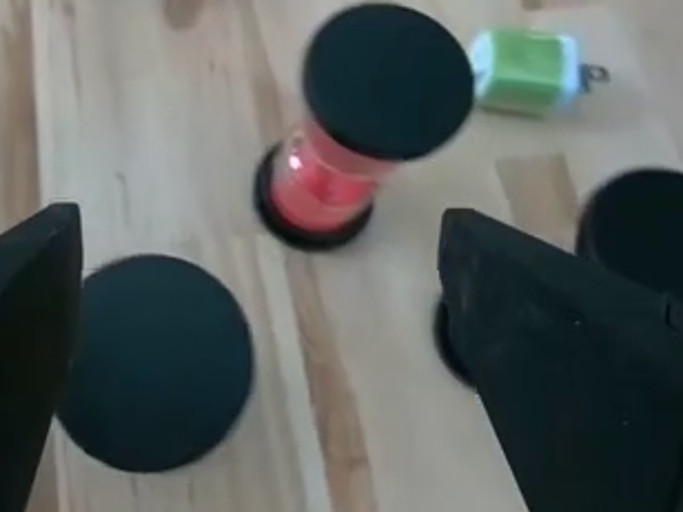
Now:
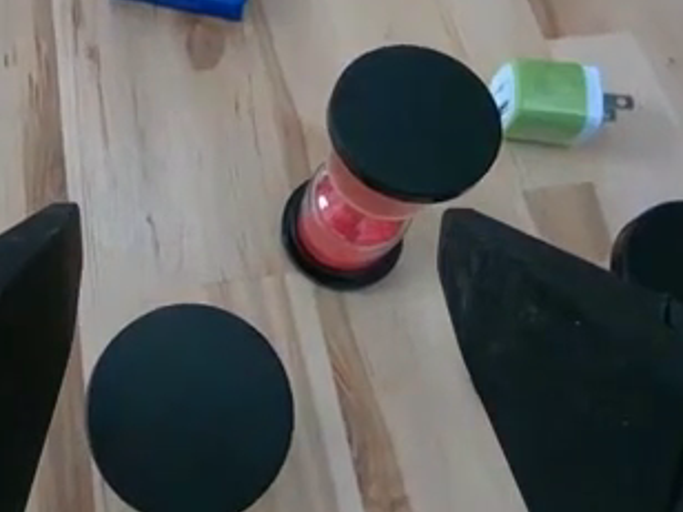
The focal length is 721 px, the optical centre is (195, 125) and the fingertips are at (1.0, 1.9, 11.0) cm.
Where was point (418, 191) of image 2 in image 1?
[390, 150]
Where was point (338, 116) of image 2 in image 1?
[313, 75]
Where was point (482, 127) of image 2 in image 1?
[455, 88]
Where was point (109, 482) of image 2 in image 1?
[69, 431]
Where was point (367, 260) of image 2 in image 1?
[337, 222]
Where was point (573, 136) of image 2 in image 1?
[546, 106]
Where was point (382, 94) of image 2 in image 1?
[360, 54]
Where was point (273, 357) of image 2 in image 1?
[241, 320]
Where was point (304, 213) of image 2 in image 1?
[277, 174]
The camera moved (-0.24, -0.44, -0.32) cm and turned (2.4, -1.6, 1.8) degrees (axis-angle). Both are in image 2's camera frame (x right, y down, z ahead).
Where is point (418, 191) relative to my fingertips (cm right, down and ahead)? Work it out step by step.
Match in image 1: (390, 150)
Lens distortion: small
With the camera's turn undone = (390, 150) rotated by (-2.4, 1.6, -1.8) degrees = (413, 174)
Disparity in y = 174 - 191 = -17 px
Pixels from centre = 174 - 125 = 49 px
Depth = (focal length * move down - pixels from centre * move ahead) / disparity = (721 * (-0.44) - 49 * (-0.32)) / (-17) = (-317.24 - (-15.68)) / (-17) = -301.56 / (-17) = 17.7 cm
Right of the camera = (x - centre x) * depth / focal length = (418 - 195) * 17.7 / 721 = 5.5 cm
Down from the camera = (y - centre y) * depth / focal length = (191 - 125) * 17.7 / 721 = 1.6 cm
Offset = (right, down, depth) - fingertips = (5.5, 1.6, 17.7) - (1.0, 1.9, 11.0) = (4.5, -0.3, 6.7) cm
If I closed now, would that point be between the fingertips? no
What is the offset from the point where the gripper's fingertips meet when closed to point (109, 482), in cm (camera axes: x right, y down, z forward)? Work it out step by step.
Match in image 1: (69, 431)
Lens distortion: small
With the camera's turn undone = (69, 431) rotated by (-2.4, 1.6, -1.8) degrees = (98, 469)
Disparity in y = 469 - 482 = -13 px
Pixels from centre = 469 - 125 = 344 px
Depth = (focal length * move down - pixels from centre * move ahead) / disparity = (721 * (-0.44) - 344 * (-0.32)) / (-13) = (-317.24 - (-110.08)) / (-13) = -207.16 / (-13) = 15.9 cm
Right of the camera = (x - centre x) * depth / focal length = (109 - 195) * 15.9 / 721 = -1.9 cm
Down from the camera = (y - centre y) * depth / focal length = (482 - 125) * 15.9 / 721 = 7.9 cm
Offset = (right, down, depth) - fingertips = (-1.9, 7.9, 15.9) - (1.0, 1.9, 11.0) = (-2.9, 6.0, 4.9) cm
If I closed now, would that point be between the fingertips? no
